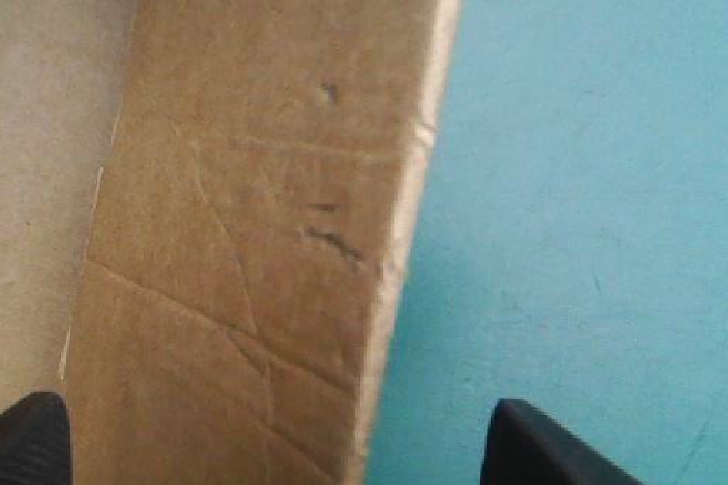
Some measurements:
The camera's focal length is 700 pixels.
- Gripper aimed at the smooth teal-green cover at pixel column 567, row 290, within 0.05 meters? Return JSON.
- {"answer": false}
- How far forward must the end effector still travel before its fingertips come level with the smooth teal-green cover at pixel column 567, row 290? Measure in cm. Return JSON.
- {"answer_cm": 8.3}
